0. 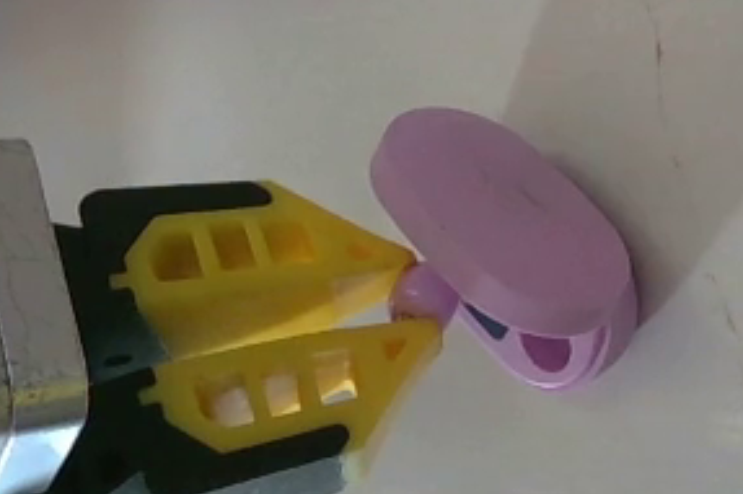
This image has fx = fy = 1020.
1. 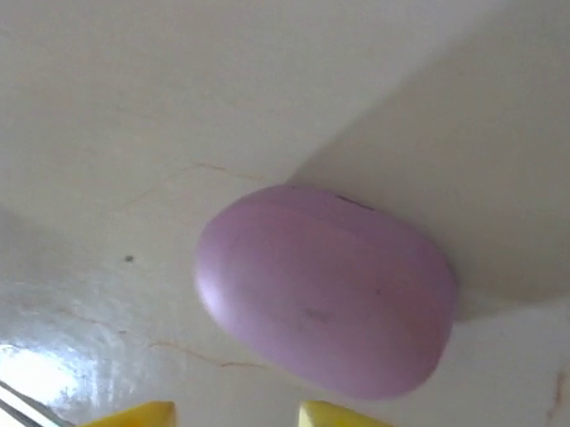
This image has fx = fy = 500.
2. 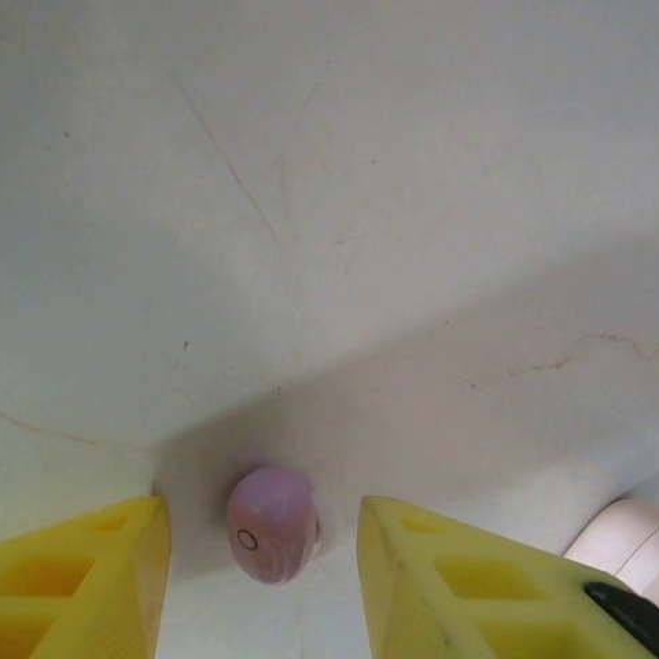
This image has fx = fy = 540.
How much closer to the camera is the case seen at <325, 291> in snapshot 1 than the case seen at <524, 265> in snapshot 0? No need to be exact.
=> 8 centimeters
